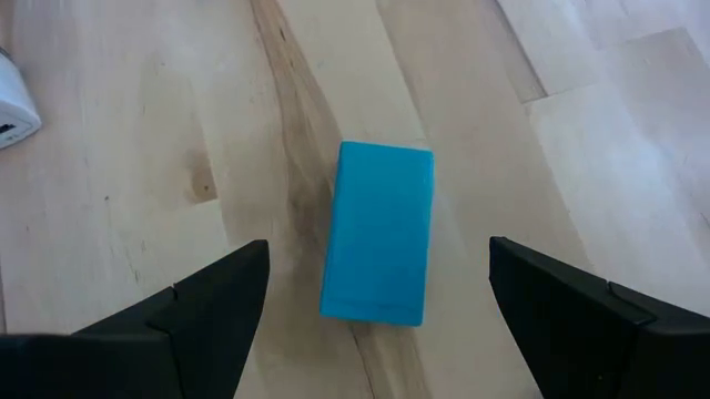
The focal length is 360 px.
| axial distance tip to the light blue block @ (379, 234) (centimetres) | 2.3 |
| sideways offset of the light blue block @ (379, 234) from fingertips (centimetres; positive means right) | -0.1 |
